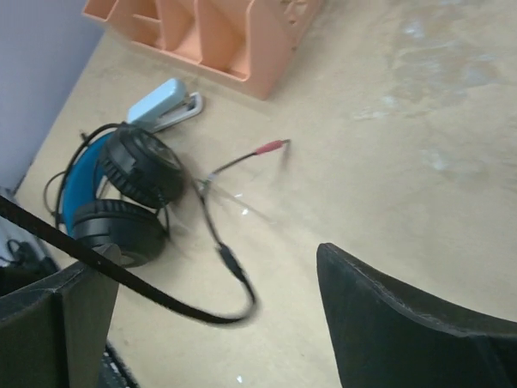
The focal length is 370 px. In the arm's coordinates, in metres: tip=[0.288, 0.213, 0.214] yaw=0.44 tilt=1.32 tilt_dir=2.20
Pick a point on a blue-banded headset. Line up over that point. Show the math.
Blue-banded headset: at (128, 158)
Spot straight below the gripper: (367, 303)
Gap right in the image ≈ -0.192 m
Gap up in the image ≈ 0.150 m
Image right, in the arm's axes = (cos(yaw), sin(yaw)) = (cos(0.44), sin(0.44)) = (0.905, 0.426)
Image up, in the arm's axes = (-sin(yaw), cos(yaw)) = (-0.426, 0.905)
Move = gap right × image right + gap up × image up = -0.192 × (0.905, 0.426) + 0.150 × (-0.426, 0.905) = (-0.238, 0.054) m
New position = tip + move = (0.288, 0.213) + (-0.238, 0.054) = (0.050, 0.267) m
Distance to move = √((-0.238)² + 0.054²) = 0.244 m
Already lined up (within 0.02 m)? 0.244 ≥ 0.02, so no
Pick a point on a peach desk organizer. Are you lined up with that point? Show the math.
Peach desk organizer: at (234, 38)
Spot straight below the gripper: (367, 303)
Gap right in the image ≈ -0.106 m
Gap up in the image ≈ 0.320 m
Image right, in the arm's axes = (cos(yaw), sin(yaw)) = (cos(0.44), sin(0.44)) = (0.905, 0.426)
Image up, in the arm's axes = (-sin(yaw), cos(yaw)) = (-0.426, 0.905)
Move = gap right × image right + gap up × image up = -0.106 × (0.905, 0.426) + 0.320 × (-0.426, 0.905) = (-0.232, 0.244) m
New position = tip + move = (0.288, 0.213) + (-0.232, 0.244) = (0.056, 0.457) m
Distance to move = √((-0.232)² + 0.244²) = 0.337 m
Lined up (within 0.02 m)? 0.337 ≥ 0.02, so no
